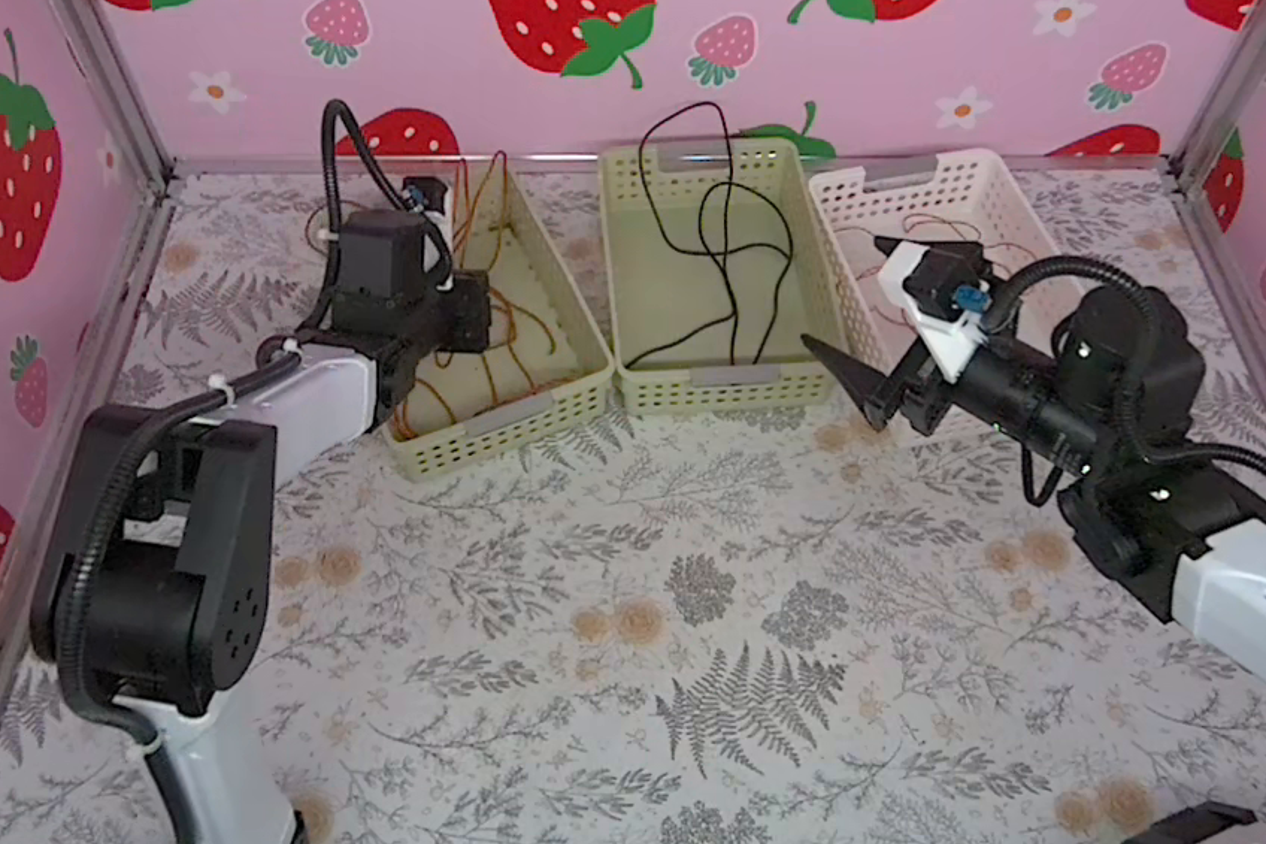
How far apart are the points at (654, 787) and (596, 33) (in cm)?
71.1
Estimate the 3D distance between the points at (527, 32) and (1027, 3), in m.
0.52
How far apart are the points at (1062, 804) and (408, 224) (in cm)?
65.1
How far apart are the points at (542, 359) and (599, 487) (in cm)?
14.8
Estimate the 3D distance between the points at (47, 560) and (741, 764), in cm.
54.1
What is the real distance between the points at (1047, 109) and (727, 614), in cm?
69.0
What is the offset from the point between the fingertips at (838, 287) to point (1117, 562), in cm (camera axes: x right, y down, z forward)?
12.1, 14.8, -15.6
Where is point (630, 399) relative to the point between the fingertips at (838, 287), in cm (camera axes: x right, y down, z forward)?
-14.0, 10.7, 24.7
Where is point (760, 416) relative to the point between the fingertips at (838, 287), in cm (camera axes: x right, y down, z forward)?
-1.7, 12.6, 27.7
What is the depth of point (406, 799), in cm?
81.8
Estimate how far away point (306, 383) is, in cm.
65.6
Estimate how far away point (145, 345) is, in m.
1.08
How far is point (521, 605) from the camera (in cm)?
91.2
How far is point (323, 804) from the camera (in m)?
0.82
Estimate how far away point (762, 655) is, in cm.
88.8
